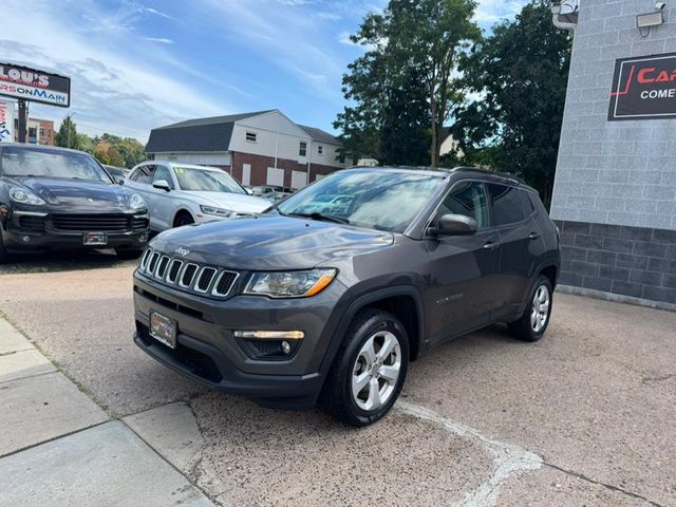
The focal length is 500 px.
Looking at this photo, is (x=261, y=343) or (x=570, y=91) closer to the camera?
(x=261, y=343)

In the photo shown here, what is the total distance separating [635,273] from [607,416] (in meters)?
5.49

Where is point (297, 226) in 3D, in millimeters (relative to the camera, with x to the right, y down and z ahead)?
(-275, -182, 3373)

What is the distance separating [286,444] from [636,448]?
7.31ft

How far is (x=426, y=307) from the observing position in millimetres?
3438

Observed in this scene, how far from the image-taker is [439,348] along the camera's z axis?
4855 mm

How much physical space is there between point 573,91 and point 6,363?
30.0ft

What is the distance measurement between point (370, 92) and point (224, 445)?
34595 millimetres

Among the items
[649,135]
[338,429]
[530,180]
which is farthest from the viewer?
[530,180]

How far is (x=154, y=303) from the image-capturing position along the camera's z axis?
316 centimetres

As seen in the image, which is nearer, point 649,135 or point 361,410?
point 361,410

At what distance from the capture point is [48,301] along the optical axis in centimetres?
539

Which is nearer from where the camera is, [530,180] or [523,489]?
[523,489]

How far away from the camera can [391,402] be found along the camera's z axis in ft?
10.7

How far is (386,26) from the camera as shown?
33.4 metres

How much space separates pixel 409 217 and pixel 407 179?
0.60 m

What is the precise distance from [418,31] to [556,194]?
2496cm

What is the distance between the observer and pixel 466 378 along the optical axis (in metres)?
4.15

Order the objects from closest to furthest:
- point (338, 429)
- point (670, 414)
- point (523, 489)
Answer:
point (523, 489) → point (338, 429) → point (670, 414)

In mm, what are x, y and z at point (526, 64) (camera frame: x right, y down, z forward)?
(9077, -9077, 23984)

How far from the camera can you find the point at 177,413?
319cm

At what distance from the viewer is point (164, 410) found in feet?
10.6

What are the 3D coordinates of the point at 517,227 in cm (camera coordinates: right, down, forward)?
(172, -25, 479)
